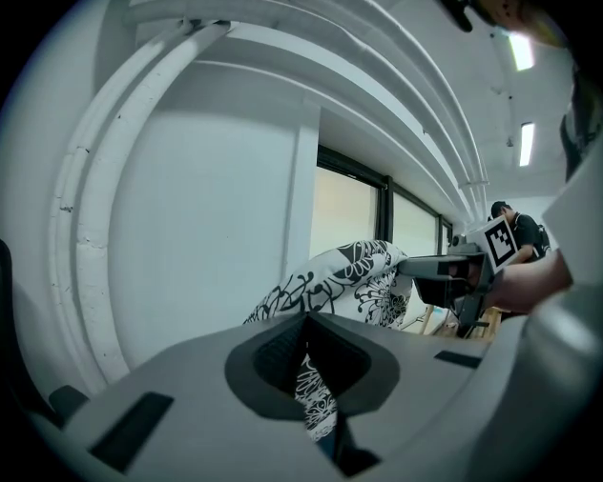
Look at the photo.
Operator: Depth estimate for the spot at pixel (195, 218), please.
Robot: 41 cm
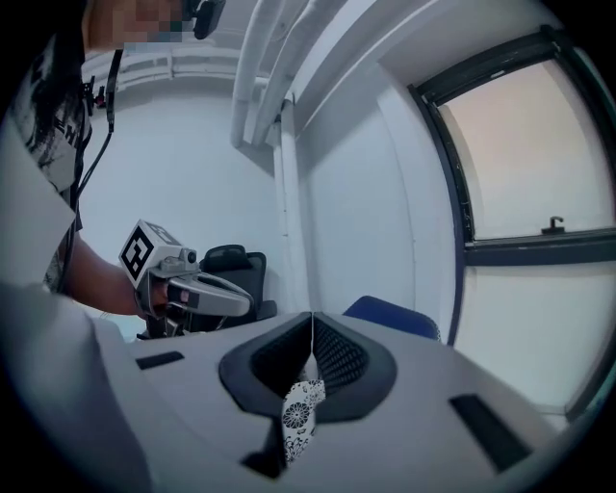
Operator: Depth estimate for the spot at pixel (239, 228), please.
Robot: 110 cm
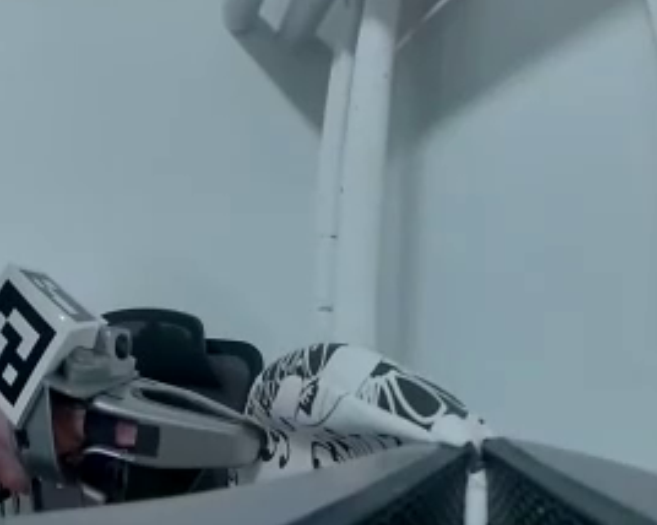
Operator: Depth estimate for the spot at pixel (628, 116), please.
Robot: 37 cm
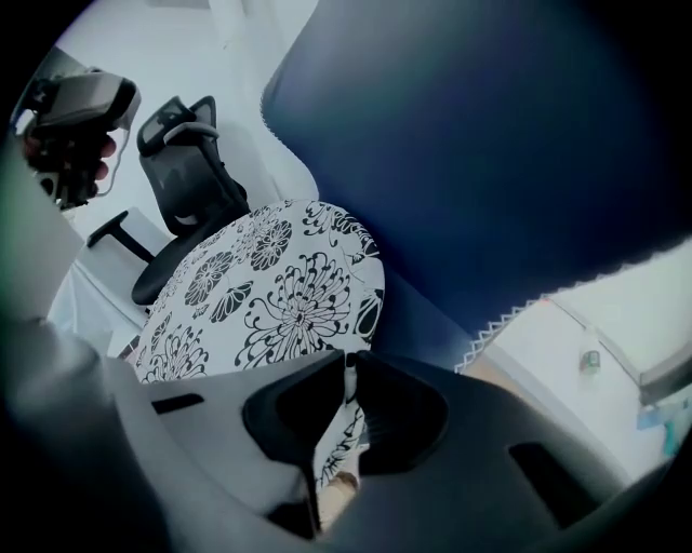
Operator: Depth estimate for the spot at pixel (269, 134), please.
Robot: 42 cm
